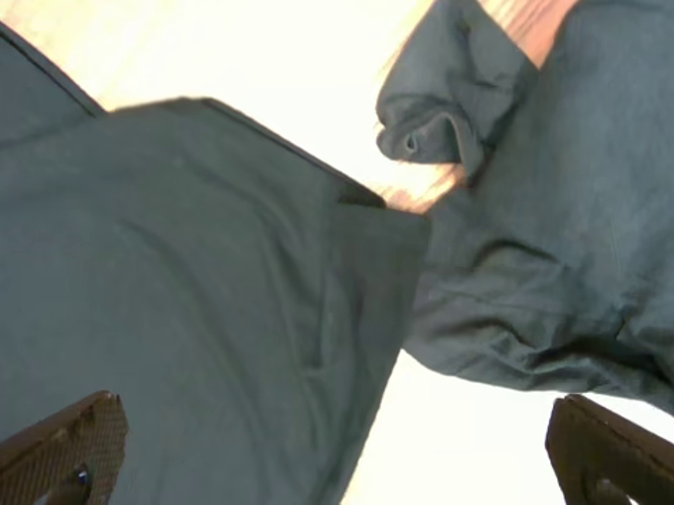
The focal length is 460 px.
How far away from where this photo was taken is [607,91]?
243 mm

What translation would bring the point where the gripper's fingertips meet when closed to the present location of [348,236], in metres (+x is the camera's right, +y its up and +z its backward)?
(0.009, 0.045, -0.218)

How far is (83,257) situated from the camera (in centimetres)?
34.0

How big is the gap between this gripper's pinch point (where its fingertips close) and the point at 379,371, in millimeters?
245

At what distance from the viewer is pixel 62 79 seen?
0.315 meters

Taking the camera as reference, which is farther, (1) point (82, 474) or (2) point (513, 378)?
(2) point (513, 378)

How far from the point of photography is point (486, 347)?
311 mm

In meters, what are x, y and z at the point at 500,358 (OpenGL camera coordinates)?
(0.113, -0.073, -0.314)

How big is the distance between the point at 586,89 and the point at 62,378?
41.9 centimetres

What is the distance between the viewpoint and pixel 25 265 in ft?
1.135

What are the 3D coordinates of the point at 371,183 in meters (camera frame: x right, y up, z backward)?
(0.023, 0.047, -0.309)

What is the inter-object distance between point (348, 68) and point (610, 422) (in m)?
0.268

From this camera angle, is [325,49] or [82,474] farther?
[325,49]

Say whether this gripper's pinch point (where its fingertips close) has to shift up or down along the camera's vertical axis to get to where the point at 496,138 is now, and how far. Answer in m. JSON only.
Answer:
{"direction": "up", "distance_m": 0.104}

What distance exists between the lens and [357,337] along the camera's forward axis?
1.084 ft

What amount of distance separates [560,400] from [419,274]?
21.8 centimetres

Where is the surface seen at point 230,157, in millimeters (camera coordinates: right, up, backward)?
(-73, 66, -315)

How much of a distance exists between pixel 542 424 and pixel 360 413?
0.132 meters

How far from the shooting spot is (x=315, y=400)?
34.4cm

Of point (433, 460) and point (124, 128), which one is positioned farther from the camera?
point (433, 460)

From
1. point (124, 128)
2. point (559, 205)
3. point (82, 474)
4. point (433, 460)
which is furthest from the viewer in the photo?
point (433, 460)

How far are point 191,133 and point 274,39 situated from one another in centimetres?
8.5

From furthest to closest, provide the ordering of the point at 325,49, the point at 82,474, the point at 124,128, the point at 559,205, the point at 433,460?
1. the point at 433,460
2. the point at 124,128
3. the point at 325,49
4. the point at 559,205
5. the point at 82,474

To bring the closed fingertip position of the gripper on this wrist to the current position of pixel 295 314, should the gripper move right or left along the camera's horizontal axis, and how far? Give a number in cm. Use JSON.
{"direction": "left", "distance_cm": 3.0}

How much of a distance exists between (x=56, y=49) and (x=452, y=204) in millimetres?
293

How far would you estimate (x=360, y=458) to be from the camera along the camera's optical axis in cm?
34.9

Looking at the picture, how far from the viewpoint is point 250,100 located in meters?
0.306
